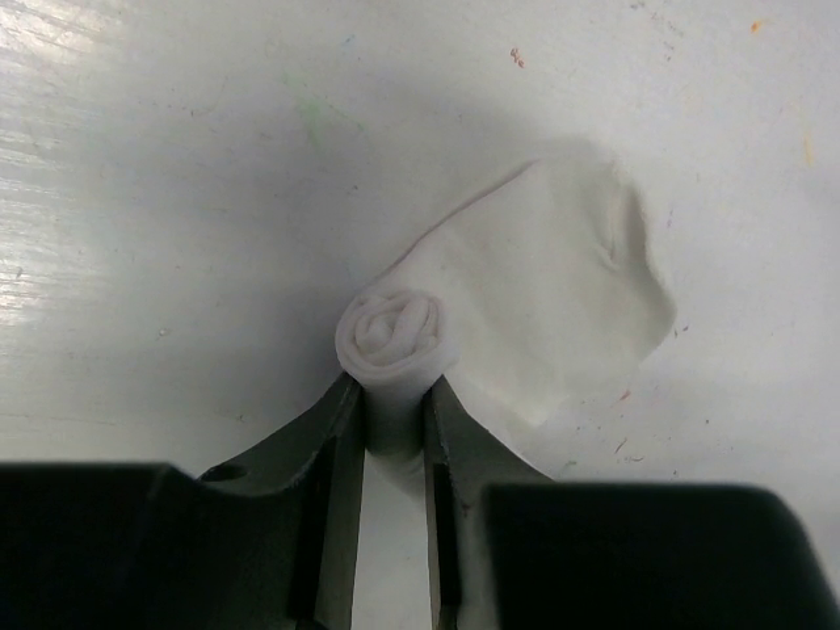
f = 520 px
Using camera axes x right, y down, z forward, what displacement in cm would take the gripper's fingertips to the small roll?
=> 0.0, -1.1, -1.1
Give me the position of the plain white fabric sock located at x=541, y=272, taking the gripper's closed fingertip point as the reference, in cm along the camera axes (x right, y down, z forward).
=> 5.0, -3.4, 3.5
